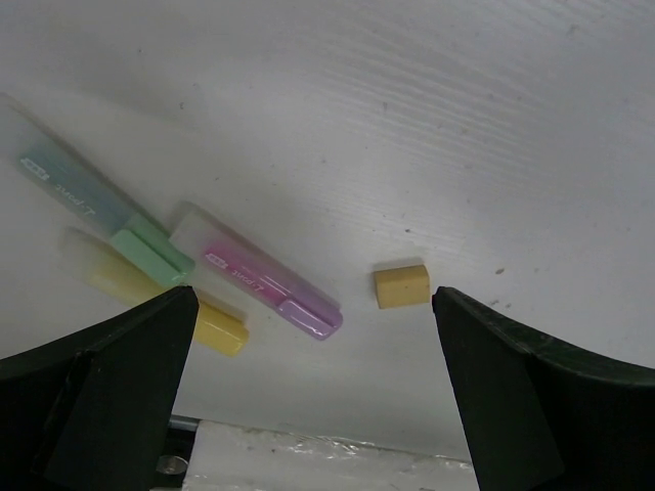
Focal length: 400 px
axial distance tip to the pink marker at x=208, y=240 (centimetres):
6
the pink marker sideways distance from gripper (centimetres):
6 to the left
the tan eraser offset left or right of the gripper (centimetres):
5 to the right
forward gripper travel left to the tan eraser (centimetres):
6
